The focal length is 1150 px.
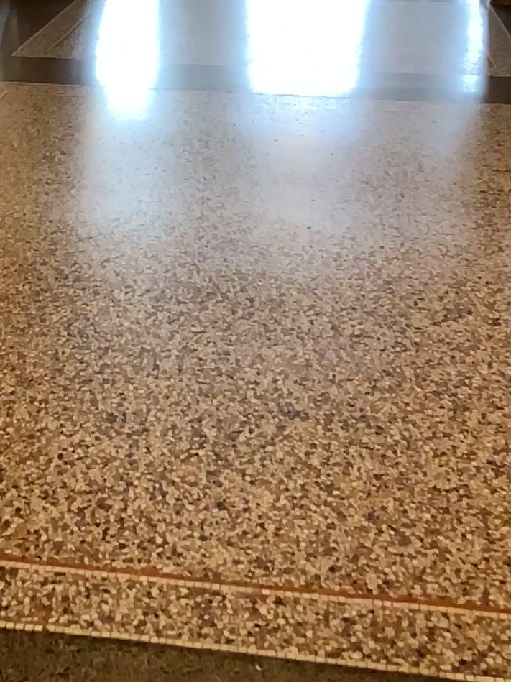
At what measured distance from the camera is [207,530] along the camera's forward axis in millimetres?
2417

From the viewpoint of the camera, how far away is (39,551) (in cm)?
231

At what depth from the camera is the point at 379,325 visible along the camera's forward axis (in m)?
3.29

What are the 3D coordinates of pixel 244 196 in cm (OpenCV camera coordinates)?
(-4, -53, 416)

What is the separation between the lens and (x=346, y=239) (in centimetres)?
384

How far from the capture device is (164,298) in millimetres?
3377

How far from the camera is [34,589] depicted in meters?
2.22

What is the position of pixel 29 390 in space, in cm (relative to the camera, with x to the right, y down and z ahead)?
(-57, 12, 287)

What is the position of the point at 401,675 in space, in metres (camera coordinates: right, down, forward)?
(0.25, 0.57, 2.09)

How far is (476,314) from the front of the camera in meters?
3.37

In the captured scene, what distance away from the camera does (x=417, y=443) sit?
2744 mm

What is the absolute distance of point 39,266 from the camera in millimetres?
3531
